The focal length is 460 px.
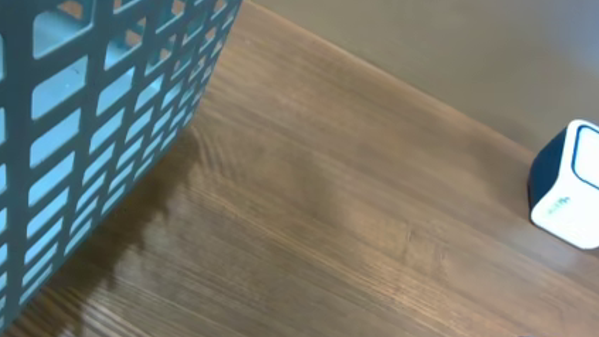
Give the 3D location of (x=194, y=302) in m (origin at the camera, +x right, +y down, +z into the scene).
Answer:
(-0.073, 0.093, 0.310)

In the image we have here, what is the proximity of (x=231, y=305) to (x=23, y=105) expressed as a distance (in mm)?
228

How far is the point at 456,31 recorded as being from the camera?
0.612 meters

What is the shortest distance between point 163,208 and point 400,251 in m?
0.216

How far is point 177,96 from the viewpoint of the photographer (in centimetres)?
29.2

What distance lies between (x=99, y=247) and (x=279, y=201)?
159 millimetres

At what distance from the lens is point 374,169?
0.497m

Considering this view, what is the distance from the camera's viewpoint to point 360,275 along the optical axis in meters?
0.387

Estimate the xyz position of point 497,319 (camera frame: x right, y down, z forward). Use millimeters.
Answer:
(177, 135, 412)

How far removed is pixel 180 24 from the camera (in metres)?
0.216

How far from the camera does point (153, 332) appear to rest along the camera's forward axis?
28.5 centimetres

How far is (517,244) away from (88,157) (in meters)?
0.454

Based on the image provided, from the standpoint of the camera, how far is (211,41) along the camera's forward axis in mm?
291

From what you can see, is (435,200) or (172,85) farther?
(435,200)

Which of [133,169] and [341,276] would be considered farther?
[341,276]

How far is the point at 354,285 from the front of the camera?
37.7cm
